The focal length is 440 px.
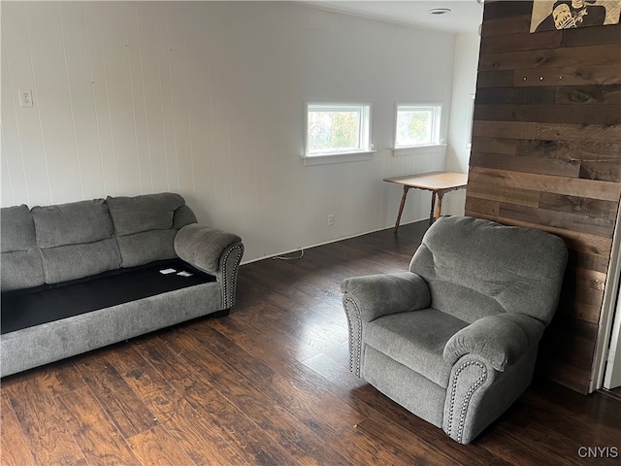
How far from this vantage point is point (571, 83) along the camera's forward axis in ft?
7.27

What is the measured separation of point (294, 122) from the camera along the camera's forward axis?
173 inches

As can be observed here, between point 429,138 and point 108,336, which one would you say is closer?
point 108,336

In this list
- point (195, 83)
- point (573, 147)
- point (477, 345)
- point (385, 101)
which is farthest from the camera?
point (385, 101)

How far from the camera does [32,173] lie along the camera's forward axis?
9.98 feet

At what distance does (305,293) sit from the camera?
12.0 ft

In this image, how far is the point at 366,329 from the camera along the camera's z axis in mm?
2285

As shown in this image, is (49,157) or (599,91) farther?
(49,157)

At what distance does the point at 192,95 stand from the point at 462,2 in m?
2.59

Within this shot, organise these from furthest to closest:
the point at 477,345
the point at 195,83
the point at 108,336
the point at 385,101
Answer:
the point at 385,101, the point at 195,83, the point at 108,336, the point at 477,345

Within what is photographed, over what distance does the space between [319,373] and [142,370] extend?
3.40 feet

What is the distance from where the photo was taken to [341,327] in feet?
10.2

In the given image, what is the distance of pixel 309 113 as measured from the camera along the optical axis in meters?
4.58

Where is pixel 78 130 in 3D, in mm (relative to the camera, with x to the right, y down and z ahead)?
(-1669, -735, 3184)

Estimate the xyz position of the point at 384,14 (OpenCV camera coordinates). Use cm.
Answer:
(77, -227, 460)

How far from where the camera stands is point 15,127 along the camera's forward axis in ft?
9.59

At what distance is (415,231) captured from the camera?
218 inches

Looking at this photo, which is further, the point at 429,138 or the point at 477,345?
the point at 429,138

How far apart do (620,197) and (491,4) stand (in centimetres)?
126

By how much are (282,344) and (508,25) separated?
7.54 ft

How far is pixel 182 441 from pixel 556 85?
8.30ft

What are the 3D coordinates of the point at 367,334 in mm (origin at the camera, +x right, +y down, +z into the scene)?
(292, 522, 2281)

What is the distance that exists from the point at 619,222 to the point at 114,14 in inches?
136
